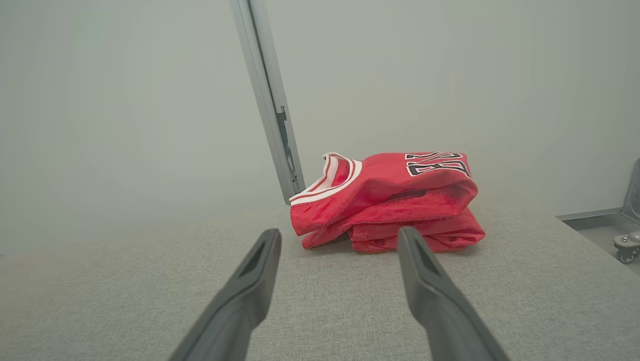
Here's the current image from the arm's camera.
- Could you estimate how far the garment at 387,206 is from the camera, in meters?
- The garment at 387,206 sits about 0.311 m away.
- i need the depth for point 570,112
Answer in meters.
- It's 0.683 m away.
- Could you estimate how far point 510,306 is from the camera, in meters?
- 0.220 m or so.
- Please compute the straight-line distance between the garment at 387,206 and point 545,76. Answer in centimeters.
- Straight line: 63.3 cm.
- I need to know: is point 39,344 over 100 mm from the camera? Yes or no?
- Yes
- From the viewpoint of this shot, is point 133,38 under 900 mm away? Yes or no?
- Yes
